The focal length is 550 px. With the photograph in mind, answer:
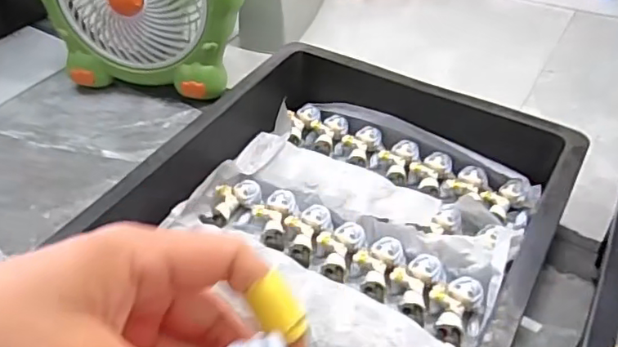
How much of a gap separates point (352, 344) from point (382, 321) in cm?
3.3

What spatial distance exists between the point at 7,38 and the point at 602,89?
2.660 ft

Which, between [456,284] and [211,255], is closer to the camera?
[211,255]

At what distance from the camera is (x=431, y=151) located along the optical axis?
1.835 feet

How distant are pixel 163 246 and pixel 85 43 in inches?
21.14

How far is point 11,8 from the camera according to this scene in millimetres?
748

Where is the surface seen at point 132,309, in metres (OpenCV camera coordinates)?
(-0.055, 0.042, 0.170)

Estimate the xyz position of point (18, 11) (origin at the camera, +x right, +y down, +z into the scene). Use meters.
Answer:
(-0.423, -0.237, 0.762)

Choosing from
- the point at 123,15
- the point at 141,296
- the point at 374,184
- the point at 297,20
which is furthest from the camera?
the point at 297,20

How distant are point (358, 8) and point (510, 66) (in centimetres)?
23.8

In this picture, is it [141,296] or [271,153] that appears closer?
[141,296]

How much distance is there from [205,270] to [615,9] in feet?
2.677

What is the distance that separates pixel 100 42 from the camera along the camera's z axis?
633mm

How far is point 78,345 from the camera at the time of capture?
14.8cm

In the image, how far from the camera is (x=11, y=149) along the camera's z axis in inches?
23.93

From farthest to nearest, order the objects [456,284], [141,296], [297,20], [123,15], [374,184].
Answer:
[297,20] → [123,15] → [374,184] → [456,284] → [141,296]

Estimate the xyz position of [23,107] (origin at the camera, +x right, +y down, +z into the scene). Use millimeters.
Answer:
(-350, -81, 648)

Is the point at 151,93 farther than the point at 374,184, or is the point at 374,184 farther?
the point at 151,93

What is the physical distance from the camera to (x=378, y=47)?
0.749 m

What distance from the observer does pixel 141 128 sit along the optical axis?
0.629 meters

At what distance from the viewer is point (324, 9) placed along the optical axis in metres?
0.810

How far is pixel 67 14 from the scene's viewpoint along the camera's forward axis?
610mm

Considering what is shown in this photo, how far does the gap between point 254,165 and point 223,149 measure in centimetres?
5.1
